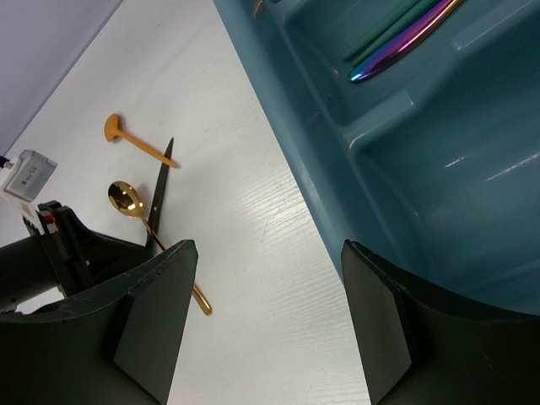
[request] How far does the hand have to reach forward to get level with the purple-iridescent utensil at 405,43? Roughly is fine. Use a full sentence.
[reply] The forward offset of the purple-iridescent utensil at 405,43 from the gripper's fingertips along the gripper's axis is 7 inches.
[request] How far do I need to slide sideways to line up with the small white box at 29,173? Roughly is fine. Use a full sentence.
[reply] Seen from the wrist camera, the small white box at 29,173 is offset from the fingertips by 8 inches left.
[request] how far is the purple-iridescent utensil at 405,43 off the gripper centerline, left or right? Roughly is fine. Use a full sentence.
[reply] Centering the tool tip on the purple-iridescent utensil at 405,43 calls for a sideways translation of 4 inches right.
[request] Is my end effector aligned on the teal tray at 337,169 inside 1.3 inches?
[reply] No.
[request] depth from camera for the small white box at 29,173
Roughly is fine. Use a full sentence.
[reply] As far as I can tell, the small white box at 29,173 is 11 inches from the camera.
